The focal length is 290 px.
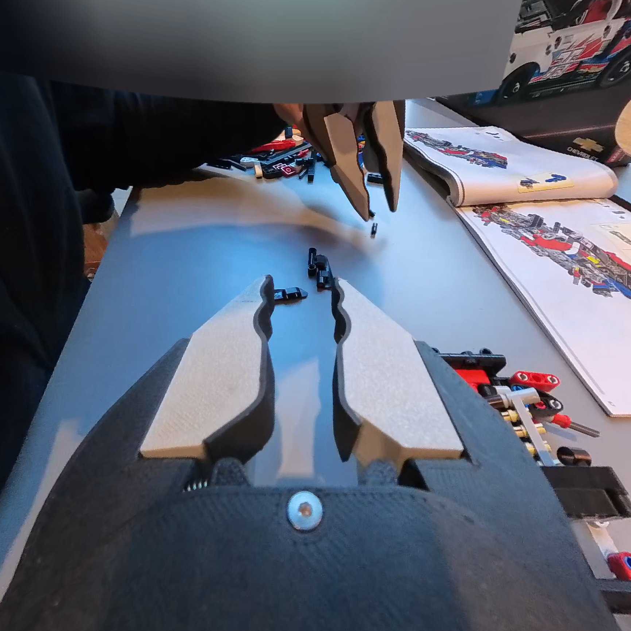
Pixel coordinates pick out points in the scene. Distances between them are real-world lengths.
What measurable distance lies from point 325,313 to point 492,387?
0.399 feet

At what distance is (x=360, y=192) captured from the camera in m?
0.285

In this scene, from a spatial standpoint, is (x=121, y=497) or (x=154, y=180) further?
(x=154, y=180)

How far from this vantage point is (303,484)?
6.27 inches

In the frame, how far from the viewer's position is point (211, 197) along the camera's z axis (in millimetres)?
357

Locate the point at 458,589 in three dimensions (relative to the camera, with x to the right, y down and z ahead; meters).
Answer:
(0.020, 0.039, 0.044)

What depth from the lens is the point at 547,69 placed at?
0.452m

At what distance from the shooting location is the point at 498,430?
0.070 metres

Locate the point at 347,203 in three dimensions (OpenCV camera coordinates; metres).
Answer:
(0.038, -0.136, 0.353)

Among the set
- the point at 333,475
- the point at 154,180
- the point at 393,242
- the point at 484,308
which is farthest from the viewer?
the point at 154,180

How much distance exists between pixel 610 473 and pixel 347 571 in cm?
13.6

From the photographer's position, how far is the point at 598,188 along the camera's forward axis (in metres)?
0.352

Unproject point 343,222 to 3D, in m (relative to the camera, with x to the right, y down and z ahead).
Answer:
(0.030, -0.105, 0.326)

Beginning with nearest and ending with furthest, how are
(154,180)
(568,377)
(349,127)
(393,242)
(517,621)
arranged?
(517,621)
(568,377)
(349,127)
(393,242)
(154,180)

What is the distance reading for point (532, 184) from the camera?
340mm

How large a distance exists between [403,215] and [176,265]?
25.1 centimetres

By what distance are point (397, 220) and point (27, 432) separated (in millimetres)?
356

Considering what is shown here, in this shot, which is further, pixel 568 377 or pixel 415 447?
pixel 568 377

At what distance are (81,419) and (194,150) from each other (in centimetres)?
31.1

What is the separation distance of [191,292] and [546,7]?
2.115 feet

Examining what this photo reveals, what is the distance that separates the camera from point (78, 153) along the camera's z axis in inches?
12.04

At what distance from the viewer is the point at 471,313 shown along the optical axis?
0.244m

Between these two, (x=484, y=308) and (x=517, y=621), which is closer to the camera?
(x=517, y=621)
